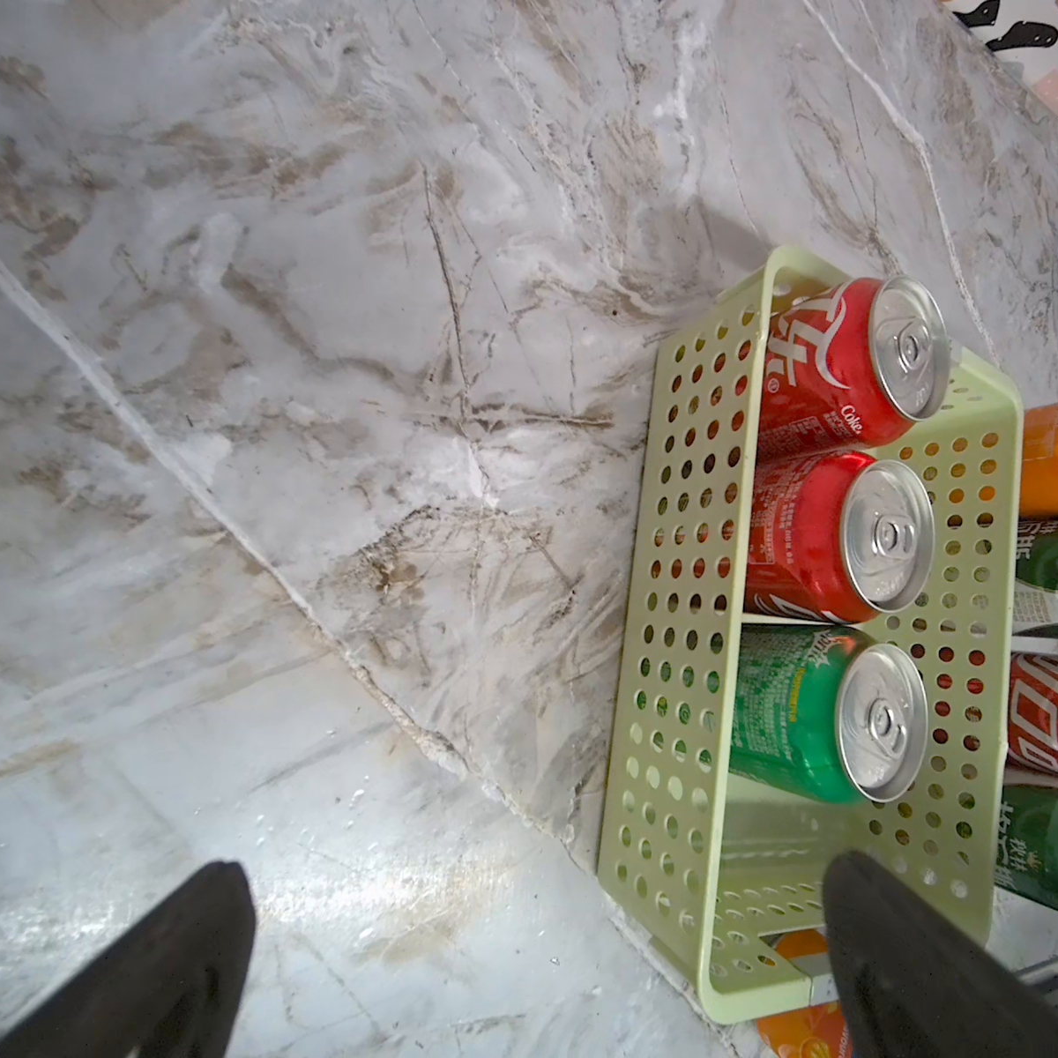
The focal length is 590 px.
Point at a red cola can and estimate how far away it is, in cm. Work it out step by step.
Position in the image: (860, 346)
Opposite edges: (765, 373), (950, 352)
Size in the image = sqrt((950 - 765)^2 + (373 - 352)^2) = 186 px
True size ≈ 7.4 cm
Depth = focal length * true size / size in the image = 590 * 7.4 / 186 = 23.5 cm
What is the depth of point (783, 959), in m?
0.26
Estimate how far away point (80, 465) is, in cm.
20.4
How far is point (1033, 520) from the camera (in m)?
0.35
